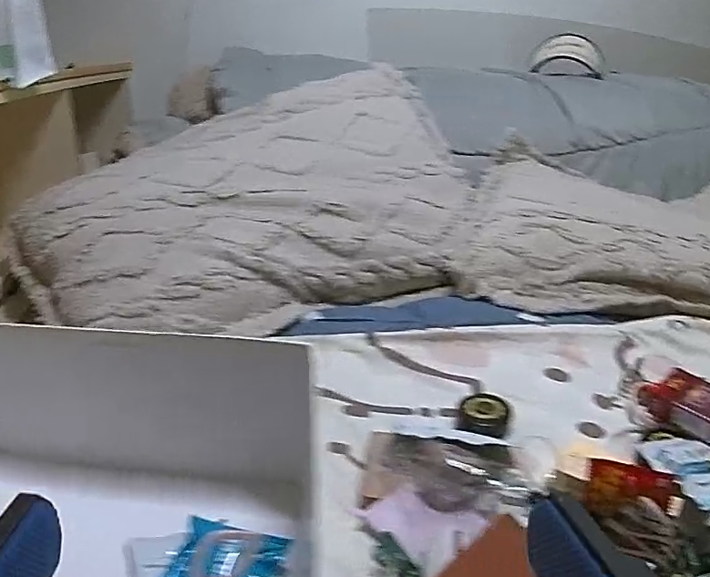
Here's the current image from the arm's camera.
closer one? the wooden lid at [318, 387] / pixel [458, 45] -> There isn't a wooden lid in this view.
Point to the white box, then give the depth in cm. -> [131, 388], 34cm
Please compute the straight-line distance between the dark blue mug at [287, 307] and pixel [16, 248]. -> No dark blue mug in view, so I can't say.
